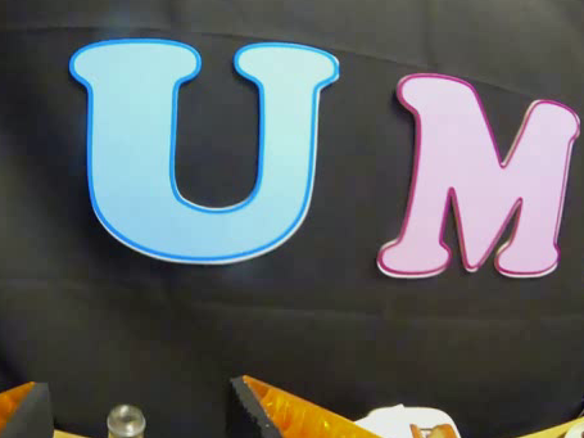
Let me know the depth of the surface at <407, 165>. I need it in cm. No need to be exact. 53 cm
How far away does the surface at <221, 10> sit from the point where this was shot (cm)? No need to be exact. 45 cm
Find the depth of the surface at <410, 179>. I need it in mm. 531 mm
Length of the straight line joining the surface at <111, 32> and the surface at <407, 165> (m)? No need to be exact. 0.42 m
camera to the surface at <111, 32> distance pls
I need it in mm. 426 mm
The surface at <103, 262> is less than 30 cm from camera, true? No
